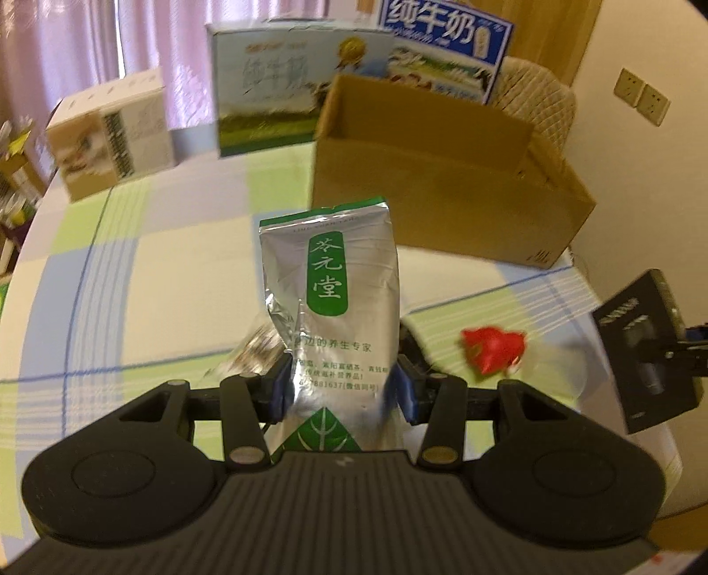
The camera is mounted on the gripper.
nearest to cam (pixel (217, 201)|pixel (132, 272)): Pixel (132, 272).
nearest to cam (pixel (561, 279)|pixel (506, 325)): Pixel (506, 325).
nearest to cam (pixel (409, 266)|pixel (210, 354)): Pixel (210, 354).
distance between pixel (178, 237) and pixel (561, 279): 20.0 inches.
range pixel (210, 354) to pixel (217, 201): 8.3 inches.
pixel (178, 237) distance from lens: 13.8 inches.
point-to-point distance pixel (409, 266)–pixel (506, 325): 5.2 inches.
